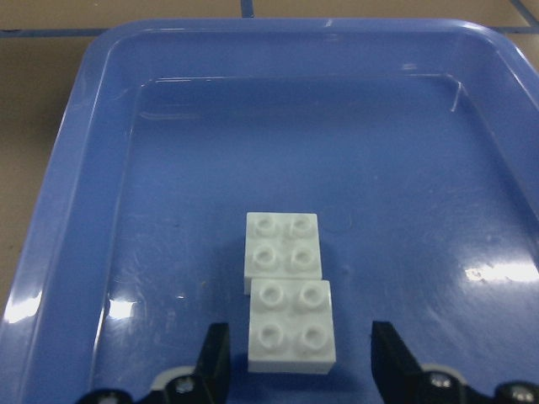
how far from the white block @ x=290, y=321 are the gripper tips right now roughly 1.8cm
